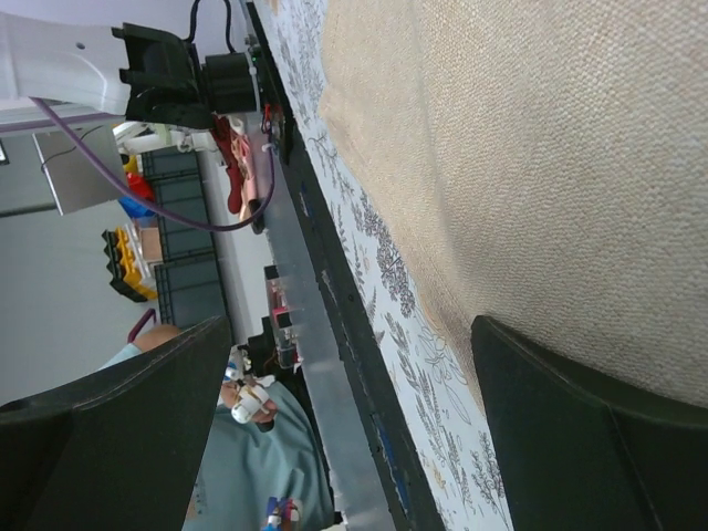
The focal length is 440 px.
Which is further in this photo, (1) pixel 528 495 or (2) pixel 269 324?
(2) pixel 269 324

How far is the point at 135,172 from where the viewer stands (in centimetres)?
272.2

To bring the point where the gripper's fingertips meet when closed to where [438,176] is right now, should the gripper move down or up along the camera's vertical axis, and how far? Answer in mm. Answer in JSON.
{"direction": "up", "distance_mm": 52}

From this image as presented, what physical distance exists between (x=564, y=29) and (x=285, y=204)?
0.49 meters

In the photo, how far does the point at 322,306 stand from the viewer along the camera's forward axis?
45.4 centimetres

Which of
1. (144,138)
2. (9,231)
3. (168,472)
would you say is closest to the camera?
(168,472)

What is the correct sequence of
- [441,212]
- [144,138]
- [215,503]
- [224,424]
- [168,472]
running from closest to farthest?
[168,472]
[441,212]
[215,503]
[224,424]
[144,138]

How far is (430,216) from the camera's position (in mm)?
161

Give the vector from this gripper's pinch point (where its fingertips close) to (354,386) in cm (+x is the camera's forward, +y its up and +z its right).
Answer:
(23.1, -8.2, 0.1)

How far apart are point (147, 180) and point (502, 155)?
9.699ft

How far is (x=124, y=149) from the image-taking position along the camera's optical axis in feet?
4.46

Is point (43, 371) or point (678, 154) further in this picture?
point (43, 371)

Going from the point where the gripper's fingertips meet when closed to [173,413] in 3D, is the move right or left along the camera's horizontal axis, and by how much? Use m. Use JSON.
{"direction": "left", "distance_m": 0.042}

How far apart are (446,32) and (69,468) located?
0.14m

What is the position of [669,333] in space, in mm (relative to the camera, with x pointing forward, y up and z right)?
(80, -12, 59)

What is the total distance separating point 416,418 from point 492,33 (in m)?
0.20

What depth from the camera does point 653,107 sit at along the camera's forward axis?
7.5cm

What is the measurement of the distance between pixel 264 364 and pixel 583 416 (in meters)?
1.04

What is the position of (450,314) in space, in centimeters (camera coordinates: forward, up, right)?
(16.2, -1.7, 3.6)

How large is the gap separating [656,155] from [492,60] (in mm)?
52

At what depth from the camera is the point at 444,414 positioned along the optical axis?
0.671 feet

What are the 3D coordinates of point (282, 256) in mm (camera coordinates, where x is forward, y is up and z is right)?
(732, 24, -121)

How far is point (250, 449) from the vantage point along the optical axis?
3.151 feet

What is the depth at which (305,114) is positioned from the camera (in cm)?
34.4

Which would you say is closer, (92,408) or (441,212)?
(92,408)

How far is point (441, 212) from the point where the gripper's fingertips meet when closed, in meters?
0.05

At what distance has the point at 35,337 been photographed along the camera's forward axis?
2.46 metres
